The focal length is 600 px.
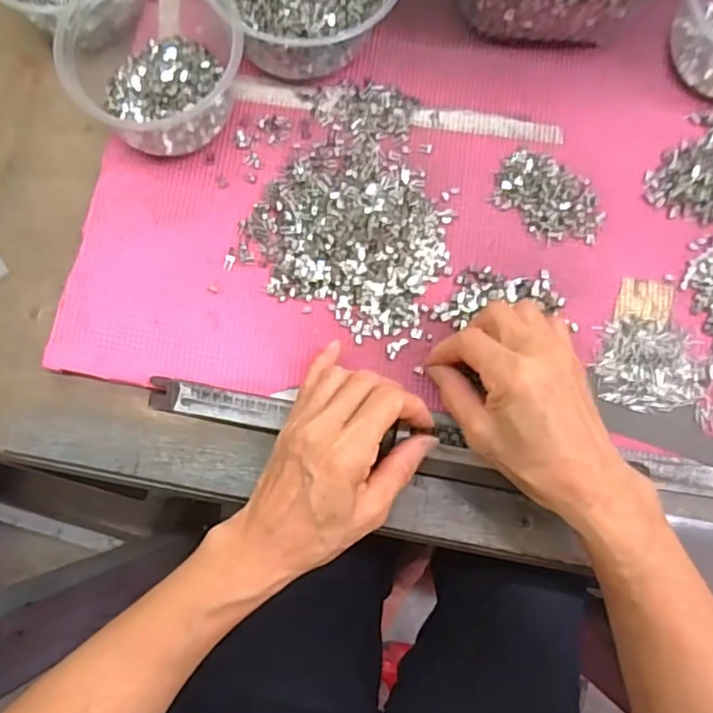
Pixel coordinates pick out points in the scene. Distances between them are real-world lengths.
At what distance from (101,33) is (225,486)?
1.081 feet

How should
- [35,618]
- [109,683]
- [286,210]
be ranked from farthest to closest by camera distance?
[35,618] → [286,210] → [109,683]

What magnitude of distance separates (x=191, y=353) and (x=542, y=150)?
11.19 inches

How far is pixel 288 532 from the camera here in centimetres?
31.4

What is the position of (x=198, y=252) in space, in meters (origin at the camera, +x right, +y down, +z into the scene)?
(-0.108, -0.068, 0.411)

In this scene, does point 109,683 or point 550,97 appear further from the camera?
point 550,97

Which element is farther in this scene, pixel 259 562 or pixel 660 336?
pixel 660 336

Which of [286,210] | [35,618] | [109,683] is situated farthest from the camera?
[35,618]

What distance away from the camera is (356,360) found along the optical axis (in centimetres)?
39.7

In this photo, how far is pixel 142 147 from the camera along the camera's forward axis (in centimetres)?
41.2

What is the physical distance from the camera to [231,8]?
390 mm

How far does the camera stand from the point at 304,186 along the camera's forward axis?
1.403 ft

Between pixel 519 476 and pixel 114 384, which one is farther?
pixel 114 384

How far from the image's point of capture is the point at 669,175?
45.2 cm

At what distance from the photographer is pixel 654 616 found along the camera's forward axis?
300 mm

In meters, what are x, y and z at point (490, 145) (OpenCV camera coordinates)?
(0.092, -0.146, 0.455)

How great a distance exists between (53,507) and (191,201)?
0.926 meters

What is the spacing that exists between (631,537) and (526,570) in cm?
20.9

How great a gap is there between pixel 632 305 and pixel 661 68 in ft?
0.599

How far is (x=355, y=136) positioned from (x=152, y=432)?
0.249 m

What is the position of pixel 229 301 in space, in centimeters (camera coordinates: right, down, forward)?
(-8.6, -3.5, 40.3)

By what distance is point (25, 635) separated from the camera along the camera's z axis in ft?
1.840

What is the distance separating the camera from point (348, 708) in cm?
50.5
